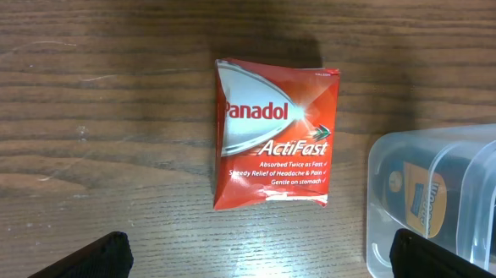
### Tell me the coordinates of the red Panadol packet in the camera's frame of reference, where the axes are x forward, y left, z up, in mm.
(147, -12, 25)

